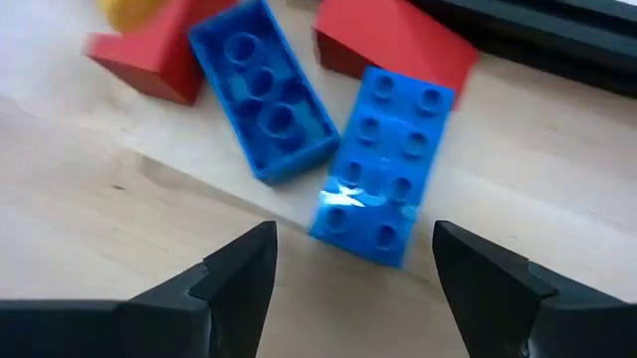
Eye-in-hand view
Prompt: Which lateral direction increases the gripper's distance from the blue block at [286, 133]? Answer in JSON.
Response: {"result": "right"}

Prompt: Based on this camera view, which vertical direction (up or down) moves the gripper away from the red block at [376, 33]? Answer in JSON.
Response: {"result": "down"}

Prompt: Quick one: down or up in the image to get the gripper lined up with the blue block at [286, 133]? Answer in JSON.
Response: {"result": "up"}

